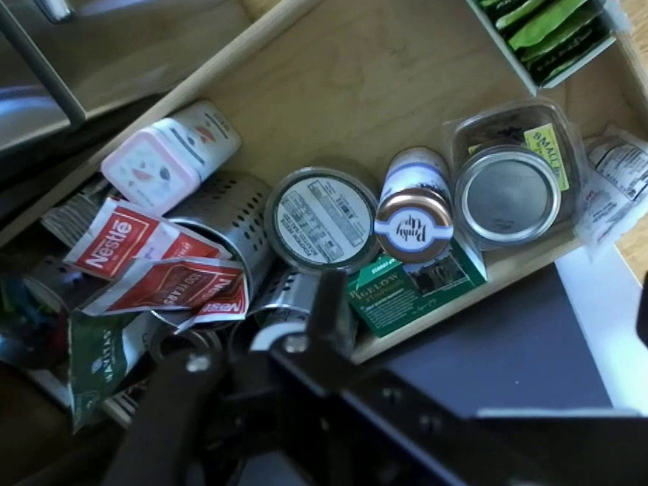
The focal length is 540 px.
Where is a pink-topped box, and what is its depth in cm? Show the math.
Pixel: (165, 156)
Edge pixels: (146, 126), (198, 186)
Apparent span = sqrt((198 - 146)^2 + (186 - 126)^2) = 79 px
Physical span ≈ 6.3 cm
Distance = focal length * physical span / apparent span = 540 * 6.3 / 79 = 43.1 cm
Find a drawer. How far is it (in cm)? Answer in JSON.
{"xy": [354, 73], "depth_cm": 54.0}
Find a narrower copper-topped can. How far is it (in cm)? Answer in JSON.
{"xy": [414, 206], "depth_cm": 44.3}
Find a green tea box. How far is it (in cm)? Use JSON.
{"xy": [414, 286], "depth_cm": 53.4}
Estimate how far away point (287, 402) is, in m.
0.113
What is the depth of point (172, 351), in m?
0.550
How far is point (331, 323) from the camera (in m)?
0.127
